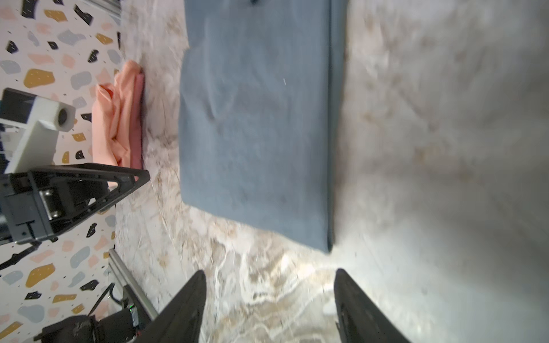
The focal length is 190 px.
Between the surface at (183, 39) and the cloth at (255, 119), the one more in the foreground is the cloth at (255, 119).
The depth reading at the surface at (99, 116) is 0.401 m.
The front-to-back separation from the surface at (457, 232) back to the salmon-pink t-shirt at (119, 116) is 0.299 m.
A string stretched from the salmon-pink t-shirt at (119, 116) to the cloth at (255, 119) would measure 0.383 m.
